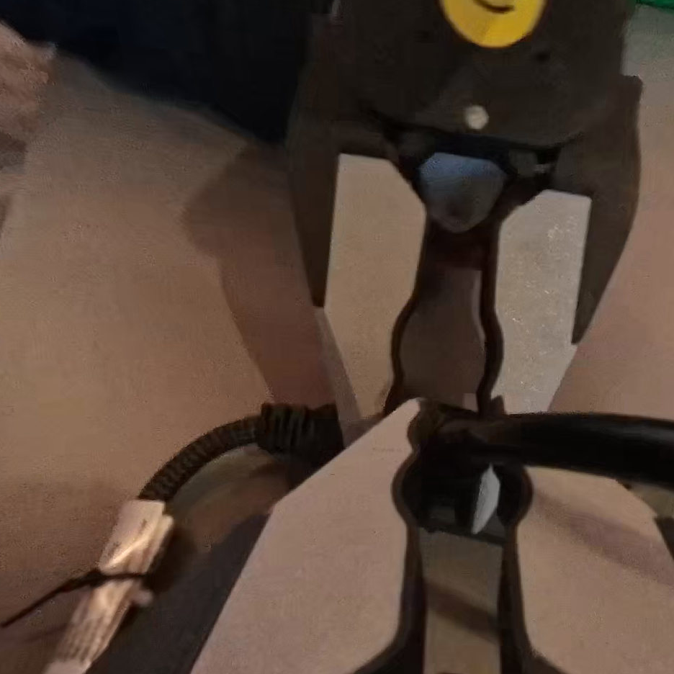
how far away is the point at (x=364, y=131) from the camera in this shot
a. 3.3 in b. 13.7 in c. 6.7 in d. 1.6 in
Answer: c
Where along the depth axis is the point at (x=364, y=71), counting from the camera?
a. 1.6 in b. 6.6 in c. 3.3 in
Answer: b
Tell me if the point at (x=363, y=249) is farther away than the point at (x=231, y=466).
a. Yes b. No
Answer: b
